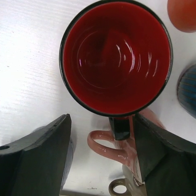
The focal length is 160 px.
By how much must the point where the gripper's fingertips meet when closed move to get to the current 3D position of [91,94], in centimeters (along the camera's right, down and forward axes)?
(-1.0, -2.4, 2.4)

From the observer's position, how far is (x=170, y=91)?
220 millimetres

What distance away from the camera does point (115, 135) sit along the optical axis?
149 mm

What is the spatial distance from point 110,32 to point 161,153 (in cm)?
14.1

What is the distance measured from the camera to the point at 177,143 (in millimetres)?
79

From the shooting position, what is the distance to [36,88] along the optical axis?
0.205 m

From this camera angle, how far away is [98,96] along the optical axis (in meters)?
0.172

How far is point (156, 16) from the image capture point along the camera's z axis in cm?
11.5

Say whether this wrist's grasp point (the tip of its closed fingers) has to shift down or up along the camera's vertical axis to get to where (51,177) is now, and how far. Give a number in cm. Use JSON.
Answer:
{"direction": "down", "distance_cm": 2.9}

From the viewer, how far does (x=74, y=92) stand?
125mm

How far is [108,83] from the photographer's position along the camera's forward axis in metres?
0.198

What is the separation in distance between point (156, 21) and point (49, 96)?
0.497ft

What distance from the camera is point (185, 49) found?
20.7 centimetres

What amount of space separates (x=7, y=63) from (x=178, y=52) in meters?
0.217

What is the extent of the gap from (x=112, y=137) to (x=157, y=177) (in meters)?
0.120

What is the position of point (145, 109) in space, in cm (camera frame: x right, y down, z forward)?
(6.0, 1.4, 20.0)

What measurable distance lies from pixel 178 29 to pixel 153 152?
17.8 centimetres

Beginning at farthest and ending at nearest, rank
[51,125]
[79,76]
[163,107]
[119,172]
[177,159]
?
[119,172] → [163,107] → [79,76] → [51,125] → [177,159]

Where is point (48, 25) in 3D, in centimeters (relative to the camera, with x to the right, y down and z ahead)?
(-5.8, -8.4, 18.8)

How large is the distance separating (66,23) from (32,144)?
0.507ft

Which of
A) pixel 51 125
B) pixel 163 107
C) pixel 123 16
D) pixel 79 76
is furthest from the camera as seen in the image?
pixel 163 107

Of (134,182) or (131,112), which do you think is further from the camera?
(134,182)

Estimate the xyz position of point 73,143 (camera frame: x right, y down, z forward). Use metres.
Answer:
(-0.035, 0.065, 0.228)

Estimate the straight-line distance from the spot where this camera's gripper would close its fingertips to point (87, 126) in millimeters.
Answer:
80

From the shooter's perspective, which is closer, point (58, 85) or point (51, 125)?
point (51, 125)

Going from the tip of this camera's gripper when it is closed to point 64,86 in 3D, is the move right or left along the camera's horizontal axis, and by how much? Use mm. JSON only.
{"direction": "left", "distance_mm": 47}

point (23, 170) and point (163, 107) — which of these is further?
point (163, 107)
